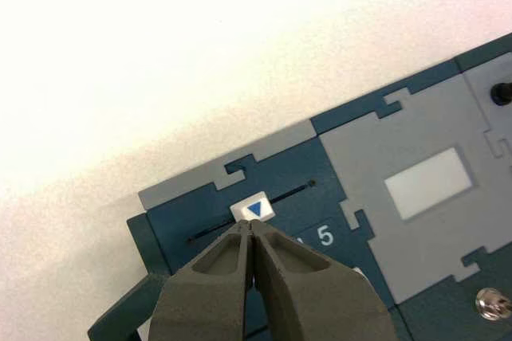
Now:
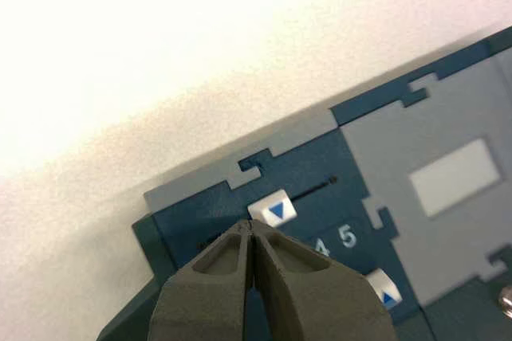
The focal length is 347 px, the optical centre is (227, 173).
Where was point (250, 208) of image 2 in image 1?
[232, 207]
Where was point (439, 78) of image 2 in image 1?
[411, 92]
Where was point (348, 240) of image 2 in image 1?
[326, 239]
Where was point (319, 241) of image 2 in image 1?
[299, 239]
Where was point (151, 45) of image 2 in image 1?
[154, 65]
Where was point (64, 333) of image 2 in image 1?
[65, 329]
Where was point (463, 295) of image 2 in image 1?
[438, 294]
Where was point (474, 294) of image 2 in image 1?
[449, 294]
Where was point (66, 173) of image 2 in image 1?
[73, 179]
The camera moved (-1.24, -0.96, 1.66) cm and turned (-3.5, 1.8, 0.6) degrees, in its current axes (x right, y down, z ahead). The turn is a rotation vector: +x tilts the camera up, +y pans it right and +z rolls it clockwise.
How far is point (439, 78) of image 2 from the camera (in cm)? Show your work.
Same point in image 1: (411, 92)
Lens distortion: small
With the camera's turn undone = (411, 92) rotated by (3.5, -1.8, -0.6) degrees = (399, 69)
Shift in x = 399 - 439 = -40 px
Pixels from centre = 399 - 227 = 172 px
Depth = (focal length × move right - pixels from centre × move ahead) / shift = (347 × (-1.24) - 172 × 1.66) / (-40) = (-430.28 - 285.52) / (-40) = -715.8 / (-40) = 17.9 cm
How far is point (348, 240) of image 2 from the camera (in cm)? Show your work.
Same point in image 1: (326, 239)
Lens distortion: small
With the camera's turn undone = (326, 239) rotated by (3.5, -1.8, -0.6) degrees = (314, 216)
Shift in x = 314 - 348 = -34 px
Pixels from centre = 314 - 227 = 87 px
Depth = (focal length × move right - pixels from centre × move ahead) / shift = (347 × (-1.24) - 87 × 1.66) / (-34) = (-430.28 - 144.42) / (-34) = -574.7 / (-34) = 16.9 cm
